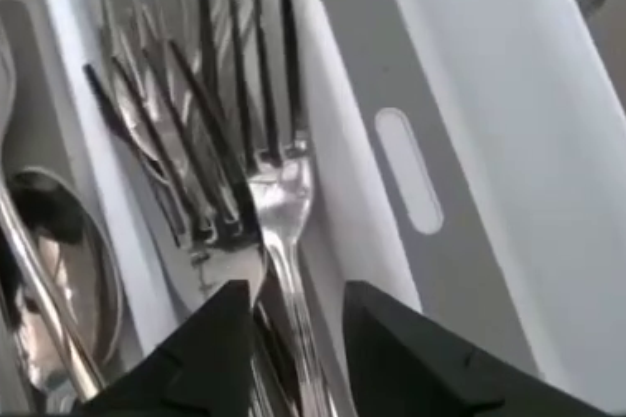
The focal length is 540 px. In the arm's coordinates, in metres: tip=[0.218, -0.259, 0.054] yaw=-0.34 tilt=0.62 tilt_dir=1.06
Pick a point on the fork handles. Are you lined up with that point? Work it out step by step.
Fork handles: pixel (297, 310)
Going straight down, the gripper lands at: (265, 318)
Error right in the picture ~ 0.009 m
Error up in the picture ~ 0.002 m
Picture right, in the arm's axes = (cos(yaw), sin(yaw)) = (cos(-0.34), sin(-0.34)) = (0.943, -0.333)
Picture up, in the arm's axes = (-sin(yaw), cos(yaw)) = (0.333, 0.943)
Move = error right * picture right + error up * picture up = 0.009 * (0.943, -0.333) + 0.002 * (0.333, 0.943) = (0.009, -0.001) m
Target = tip + move = (0.218, -0.259) + (0.009, -0.001) = (0.227, -0.260) m
Distance to move = sqrt(0.009**2 + (-0.001)**2) = 0.009 m
Lined up (within 0.02 m)? 0.009 < 0.02, so yes
